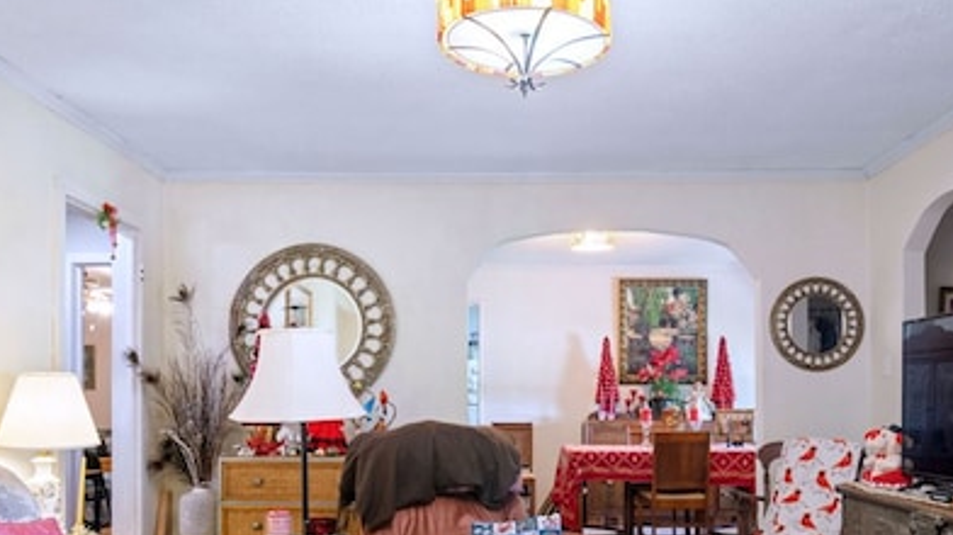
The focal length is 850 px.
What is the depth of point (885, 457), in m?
3.857
